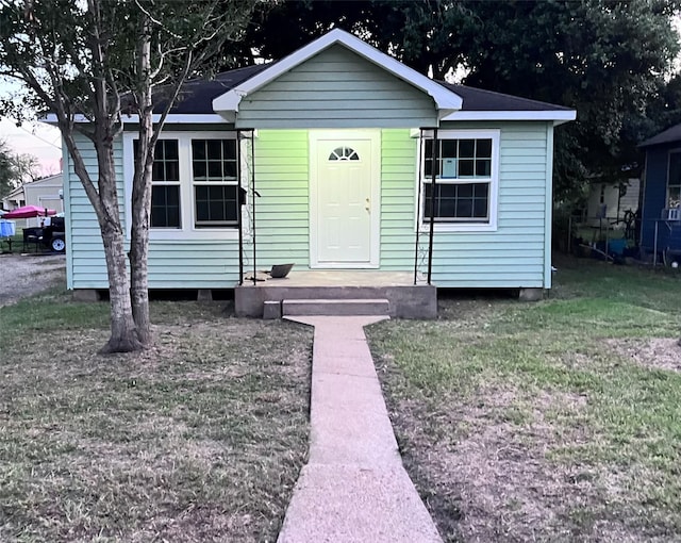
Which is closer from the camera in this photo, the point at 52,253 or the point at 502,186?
the point at 502,186

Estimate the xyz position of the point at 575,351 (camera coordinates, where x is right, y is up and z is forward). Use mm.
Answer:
(2166, -742, 5648)

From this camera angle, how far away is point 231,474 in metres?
3.10

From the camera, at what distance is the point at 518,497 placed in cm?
288

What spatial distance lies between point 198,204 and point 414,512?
6.80 meters

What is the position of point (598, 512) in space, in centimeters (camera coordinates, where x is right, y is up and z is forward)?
(115, -107, 272)

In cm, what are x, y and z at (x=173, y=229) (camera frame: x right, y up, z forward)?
(-239, 60, 878)

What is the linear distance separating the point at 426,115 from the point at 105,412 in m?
4.99

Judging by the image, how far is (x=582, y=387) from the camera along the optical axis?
15.0 ft

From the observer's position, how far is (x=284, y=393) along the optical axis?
177 inches

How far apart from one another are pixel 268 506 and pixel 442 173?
22.1 feet

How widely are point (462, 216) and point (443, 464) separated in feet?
19.8

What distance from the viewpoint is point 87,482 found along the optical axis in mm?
2982

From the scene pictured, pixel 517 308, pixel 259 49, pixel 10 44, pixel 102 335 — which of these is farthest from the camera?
pixel 259 49

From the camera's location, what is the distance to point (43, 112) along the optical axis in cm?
591

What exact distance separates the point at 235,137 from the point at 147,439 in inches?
227

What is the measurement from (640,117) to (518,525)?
1494 cm

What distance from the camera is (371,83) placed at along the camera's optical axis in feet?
24.2

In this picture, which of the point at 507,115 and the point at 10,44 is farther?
the point at 507,115

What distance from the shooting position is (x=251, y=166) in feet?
29.0

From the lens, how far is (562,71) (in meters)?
11.8

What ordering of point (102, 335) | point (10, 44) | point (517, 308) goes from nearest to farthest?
1. point (10, 44)
2. point (102, 335)
3. point (517, 308)

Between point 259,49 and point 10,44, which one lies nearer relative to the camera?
point 10,44
